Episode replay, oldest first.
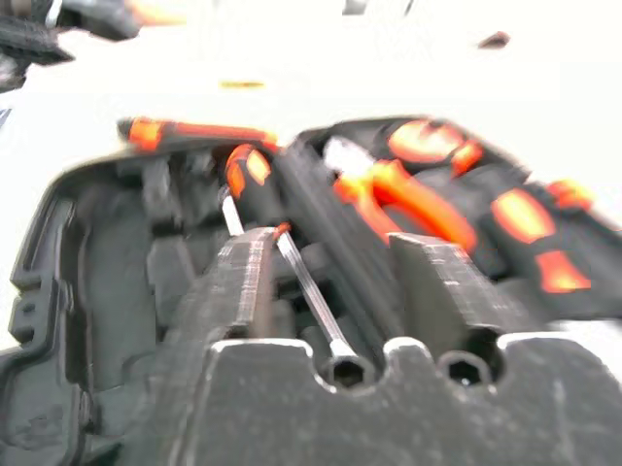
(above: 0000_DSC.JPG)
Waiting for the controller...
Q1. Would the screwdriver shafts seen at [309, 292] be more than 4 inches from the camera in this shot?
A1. yes

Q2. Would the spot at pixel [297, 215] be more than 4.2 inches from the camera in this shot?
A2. yes

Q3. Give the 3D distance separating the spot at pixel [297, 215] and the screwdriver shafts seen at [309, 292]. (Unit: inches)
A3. 2.1

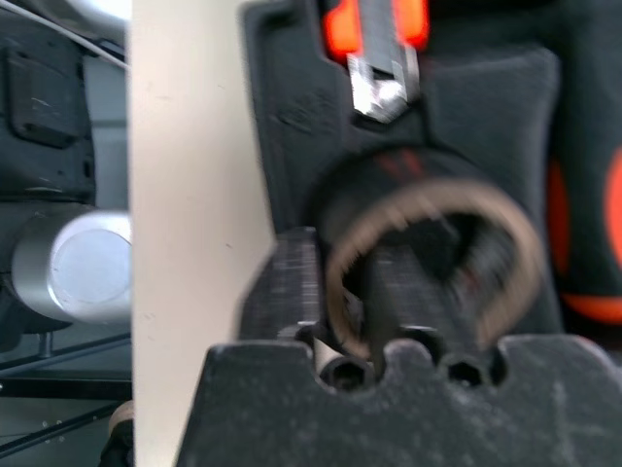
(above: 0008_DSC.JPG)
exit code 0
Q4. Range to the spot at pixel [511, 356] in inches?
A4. 2.2

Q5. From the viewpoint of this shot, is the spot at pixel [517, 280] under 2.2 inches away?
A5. no

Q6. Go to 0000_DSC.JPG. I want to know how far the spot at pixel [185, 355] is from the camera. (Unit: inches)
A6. 2.6

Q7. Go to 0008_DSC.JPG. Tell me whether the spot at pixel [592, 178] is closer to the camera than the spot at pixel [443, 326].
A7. no

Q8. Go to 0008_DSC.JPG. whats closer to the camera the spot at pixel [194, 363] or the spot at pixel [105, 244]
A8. spot at pixel [194, 363]

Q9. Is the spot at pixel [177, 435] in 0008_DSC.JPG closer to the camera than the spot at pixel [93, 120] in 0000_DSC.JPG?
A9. yes

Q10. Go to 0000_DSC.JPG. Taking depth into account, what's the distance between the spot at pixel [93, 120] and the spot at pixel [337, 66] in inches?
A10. 11.7

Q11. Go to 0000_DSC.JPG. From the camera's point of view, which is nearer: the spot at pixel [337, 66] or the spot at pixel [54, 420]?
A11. spot at pixel [54, 420]

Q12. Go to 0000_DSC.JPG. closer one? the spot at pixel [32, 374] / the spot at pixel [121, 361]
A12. spot at pixel [32, 374]

